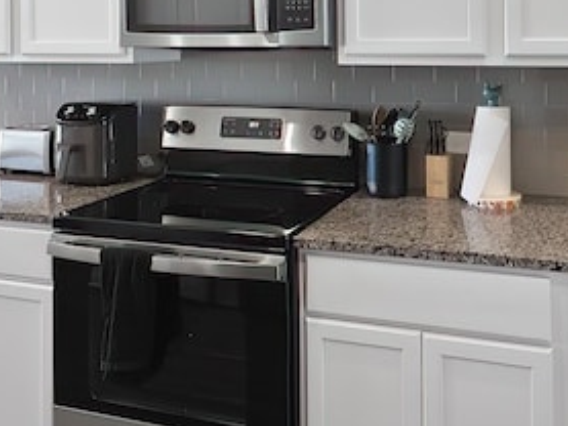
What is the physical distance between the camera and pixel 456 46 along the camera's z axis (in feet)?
7.68

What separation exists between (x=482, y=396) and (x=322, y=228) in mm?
600

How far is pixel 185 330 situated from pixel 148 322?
0.11 meters

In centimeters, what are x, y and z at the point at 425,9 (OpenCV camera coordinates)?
(39, -56, 238)

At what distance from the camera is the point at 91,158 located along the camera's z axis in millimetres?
2954

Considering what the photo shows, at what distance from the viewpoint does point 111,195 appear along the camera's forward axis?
281cm

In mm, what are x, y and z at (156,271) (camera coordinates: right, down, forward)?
(-336, 158, 2332)

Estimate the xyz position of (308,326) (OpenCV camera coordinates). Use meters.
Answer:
(0.07, 0.30, 2.21)

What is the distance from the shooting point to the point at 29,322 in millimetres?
2660

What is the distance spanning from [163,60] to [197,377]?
4.20ft

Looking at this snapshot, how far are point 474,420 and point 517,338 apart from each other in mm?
236

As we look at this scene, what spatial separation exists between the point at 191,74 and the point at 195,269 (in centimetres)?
107

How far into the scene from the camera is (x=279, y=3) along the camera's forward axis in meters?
2.54

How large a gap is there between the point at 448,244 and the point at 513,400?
404 mm

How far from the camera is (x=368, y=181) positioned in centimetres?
267

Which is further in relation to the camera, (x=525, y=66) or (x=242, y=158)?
(x=242, y=158)

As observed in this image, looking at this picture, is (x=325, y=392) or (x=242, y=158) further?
(x=242, y=158)

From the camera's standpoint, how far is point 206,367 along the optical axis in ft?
7.62

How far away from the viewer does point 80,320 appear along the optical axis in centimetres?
252

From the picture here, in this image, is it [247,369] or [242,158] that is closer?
[247,369]

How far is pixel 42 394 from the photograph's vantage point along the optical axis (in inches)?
104
